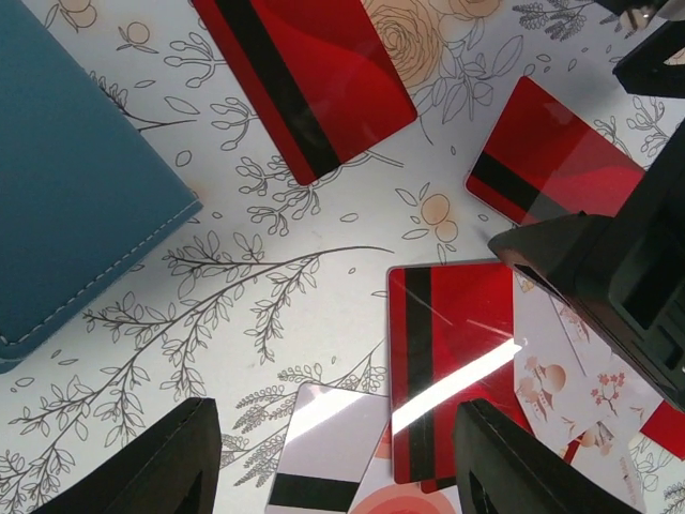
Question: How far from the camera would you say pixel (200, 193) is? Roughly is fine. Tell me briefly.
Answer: 16 centimetres, roughly.

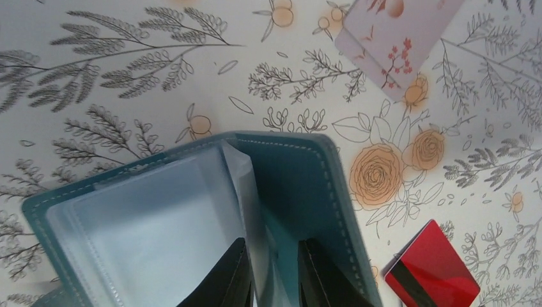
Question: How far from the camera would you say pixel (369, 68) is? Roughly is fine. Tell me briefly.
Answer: 15 centimetres, roughly.

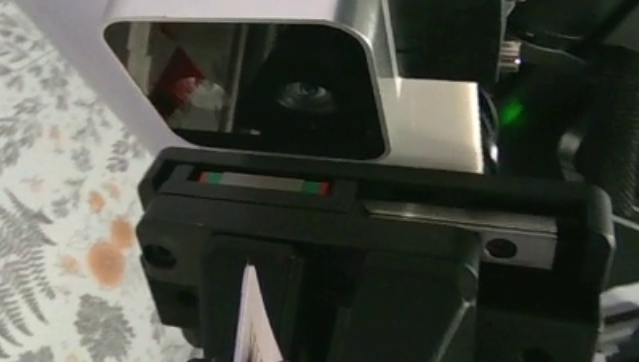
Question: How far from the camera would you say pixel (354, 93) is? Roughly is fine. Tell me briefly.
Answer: 11 centimetres, roughly.

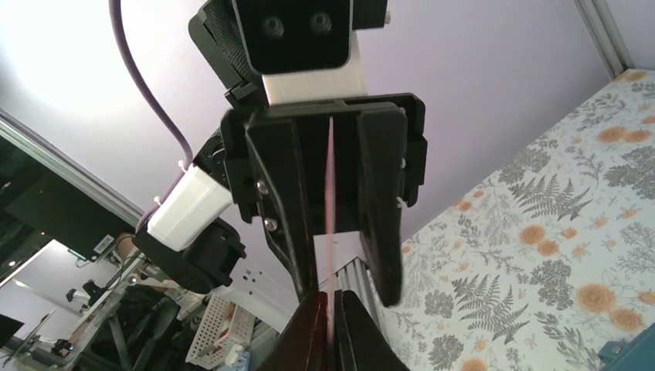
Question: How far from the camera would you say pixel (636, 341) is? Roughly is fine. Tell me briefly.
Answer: 35 centimetres, roughly.

